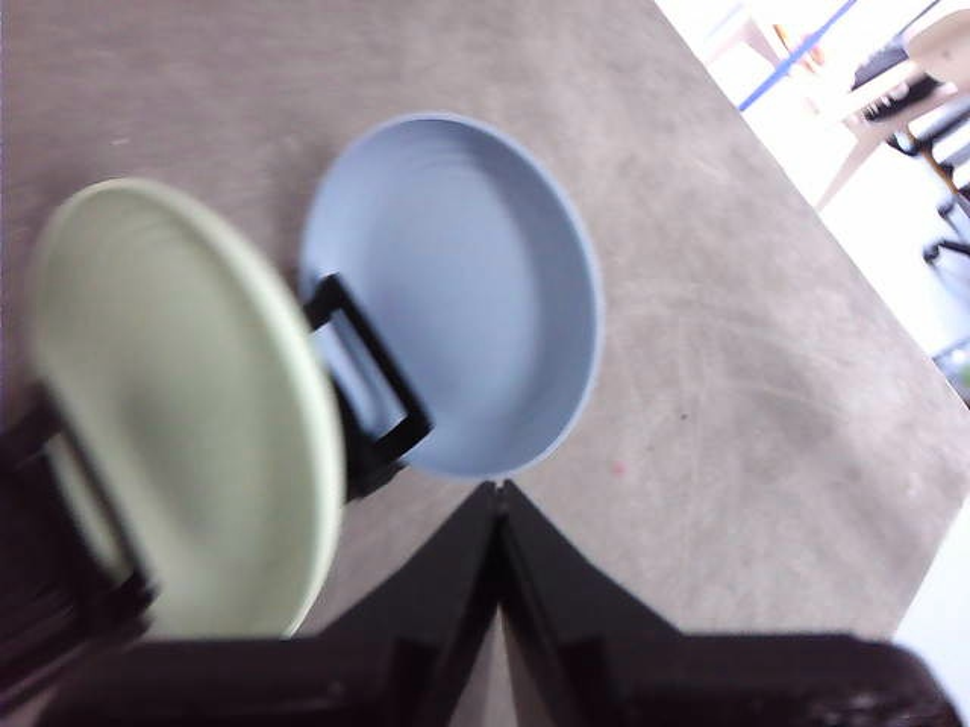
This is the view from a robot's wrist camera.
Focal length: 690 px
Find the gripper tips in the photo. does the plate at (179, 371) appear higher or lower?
Higher.
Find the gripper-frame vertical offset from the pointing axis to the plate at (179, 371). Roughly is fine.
4 cm down.
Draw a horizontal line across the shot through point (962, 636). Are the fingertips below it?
No.
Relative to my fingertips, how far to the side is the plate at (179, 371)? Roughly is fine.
14 cm left.
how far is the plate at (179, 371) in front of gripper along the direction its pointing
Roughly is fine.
About 18 cm.
